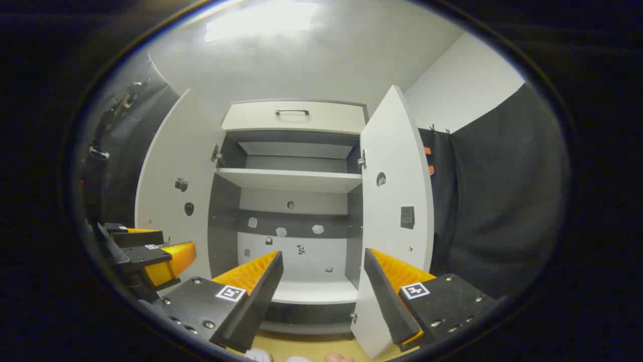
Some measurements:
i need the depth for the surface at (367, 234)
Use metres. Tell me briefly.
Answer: Close to 0.388 m.
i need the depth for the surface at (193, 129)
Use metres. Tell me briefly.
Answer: Close to 0.280 m.
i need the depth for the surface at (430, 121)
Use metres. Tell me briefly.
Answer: Close to 1.117 m.
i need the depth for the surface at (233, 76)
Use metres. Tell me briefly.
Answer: Close to 1.141 m.
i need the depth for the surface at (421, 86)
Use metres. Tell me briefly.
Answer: Close to 1.190 m.
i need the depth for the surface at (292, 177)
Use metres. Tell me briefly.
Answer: Close to 0.483 m.
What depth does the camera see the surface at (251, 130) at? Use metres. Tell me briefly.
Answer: Close to 0.464 m.
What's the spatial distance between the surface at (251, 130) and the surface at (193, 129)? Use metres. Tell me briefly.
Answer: Estimated: 0.208 m.
